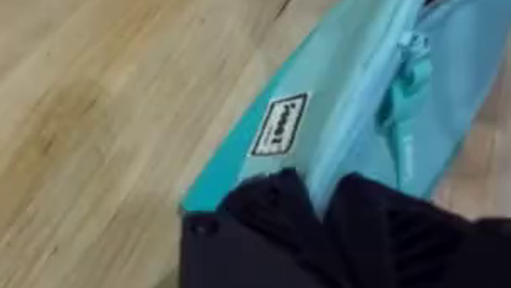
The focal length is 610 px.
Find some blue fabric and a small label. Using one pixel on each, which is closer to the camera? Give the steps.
Blue fabric: at (370, 100), depth ≈ 20.5 cm
Small label: at (281, 125), depth ≈ 23.3 cm
Compare the depths: 20.5 < 23.3
Closer to the camera: blue fabric
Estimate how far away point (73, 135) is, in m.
0.267
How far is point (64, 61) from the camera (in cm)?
29.2
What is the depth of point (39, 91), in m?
0.278
